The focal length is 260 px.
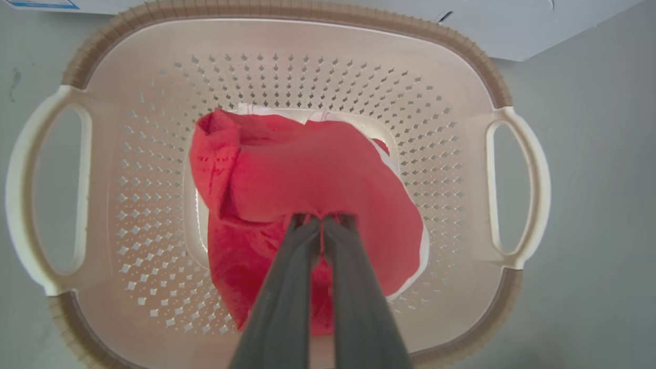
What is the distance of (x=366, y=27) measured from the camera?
0.585 feet

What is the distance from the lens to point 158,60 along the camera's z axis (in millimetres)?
183

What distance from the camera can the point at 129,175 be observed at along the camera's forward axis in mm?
187

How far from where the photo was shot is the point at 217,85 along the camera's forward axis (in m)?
0.24

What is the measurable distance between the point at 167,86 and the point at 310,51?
121 mm

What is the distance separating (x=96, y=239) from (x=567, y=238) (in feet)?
1.85

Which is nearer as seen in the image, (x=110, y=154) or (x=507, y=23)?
(x=110, y=154)

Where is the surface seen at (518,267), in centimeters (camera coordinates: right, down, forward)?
(13.7, 6.0, 18.6)

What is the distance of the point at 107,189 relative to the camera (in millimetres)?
165

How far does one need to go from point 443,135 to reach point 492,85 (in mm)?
64

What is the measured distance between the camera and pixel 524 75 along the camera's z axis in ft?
1.27

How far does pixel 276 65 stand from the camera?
0.22 m

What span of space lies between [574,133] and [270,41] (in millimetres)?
486

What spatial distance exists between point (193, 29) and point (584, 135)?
1.834ft

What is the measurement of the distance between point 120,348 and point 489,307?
0.24m

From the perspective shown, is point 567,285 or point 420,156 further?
point 567,285

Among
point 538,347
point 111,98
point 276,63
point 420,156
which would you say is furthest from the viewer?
point 538,347

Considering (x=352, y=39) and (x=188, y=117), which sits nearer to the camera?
(x=352, y=39)

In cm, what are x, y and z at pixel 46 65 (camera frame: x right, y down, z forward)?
(-31.5, -13.4, 26.6)

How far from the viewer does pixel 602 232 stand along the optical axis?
401mm

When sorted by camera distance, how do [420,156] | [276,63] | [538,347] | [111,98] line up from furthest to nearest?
[538,347] > [420,156] > [276,63] > [111,98]

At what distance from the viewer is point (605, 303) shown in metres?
0.40

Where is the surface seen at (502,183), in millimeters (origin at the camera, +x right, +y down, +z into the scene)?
(252, 0, 372)
